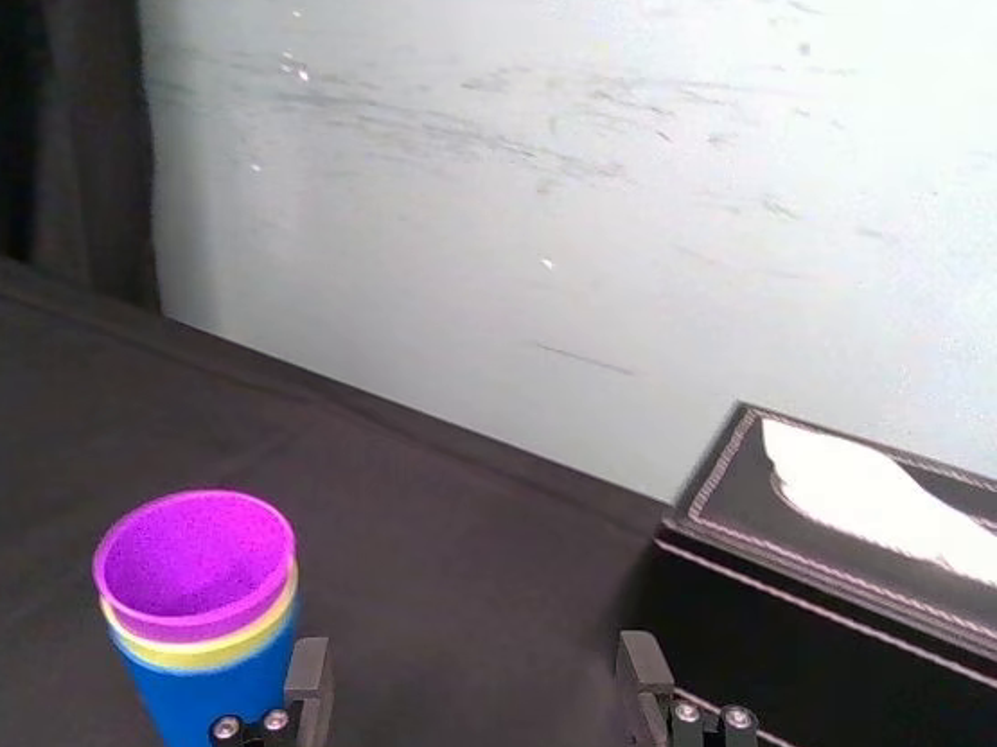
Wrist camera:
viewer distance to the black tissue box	10 in
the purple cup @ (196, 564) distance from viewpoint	10 in
